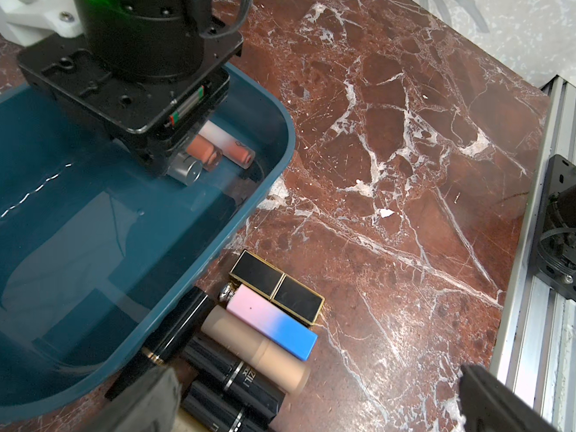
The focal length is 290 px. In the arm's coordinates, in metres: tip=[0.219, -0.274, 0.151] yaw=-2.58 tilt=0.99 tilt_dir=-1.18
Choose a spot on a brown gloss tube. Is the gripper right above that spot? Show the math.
Brown gloss tube: at (249, 345)
Spot straight below the gripper: (268, 384)
Gap right in the image ≈ -0.015 m
Gap up in the image ≈ 0.023 m
Image right, in the arm's axes = (cos(yaw), sin(yaw)) = (cos(-2.58), sin(-2.58)) = (-0.846, -0.533)
Image up, in the arm's axes = (-sin(yaw), cos(yaw)) = (0.533, -0.846)
Move = gap right · image right + gap up · image up = -0.015 · (-0.846, -0.533) + 0.023 · (0.533, -0.846) = (0.025, -0.011) m
Goal = tip + move = (0.219, -0.274) + (0.025, -0.011) = (0.244, -0.285) m
Length of the move = √(0.025² + (-0.011)²) = 0.027 m
Lined up (within 0.02 m)? 0.027 ≥ 0.02, so no
